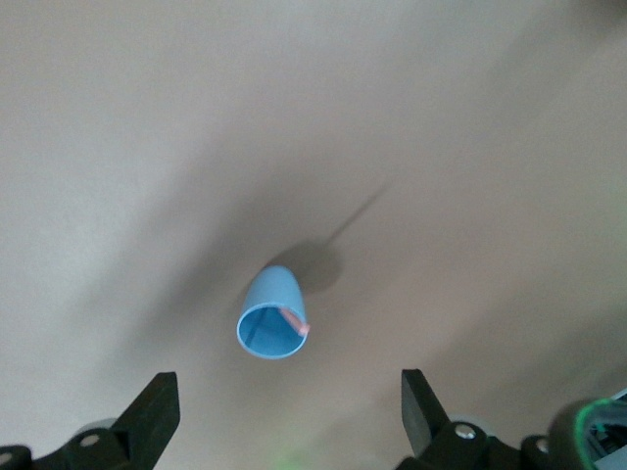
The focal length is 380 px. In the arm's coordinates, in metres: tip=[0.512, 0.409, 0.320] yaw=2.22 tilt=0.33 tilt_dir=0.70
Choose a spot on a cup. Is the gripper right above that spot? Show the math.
Cup: pixel (274, 317)
Going straight down, the gripper lands at: (298, 171)
Error right in the image ≈ -0.035 m
Error up in the image ≈ -0.175 m
Image right, in the arm's axes = (cos(yaw), sin(yaw)) = (cos(2.22), sin(2.22)) = (-0.605, 0.797)
Image up, in the arm's axes = (-sin(yaw), cos(yaw)) = (-0.797, -0.605)
Move = error right × image right + error up × image up = -0.035 × (-0.605, 0.797) + (-0.175) × (-0.797, -0.605) = (0.161, 0.078) m
New position = tip + move = (0.512, 0.409) + (0.161, 0.078) = (0.673, 0.487) m
Length of the move = √(0.161² + 0.078²) = 0.179 m
Lined up (within 0.02 m)? 0.179 ≥ 0.02, so no
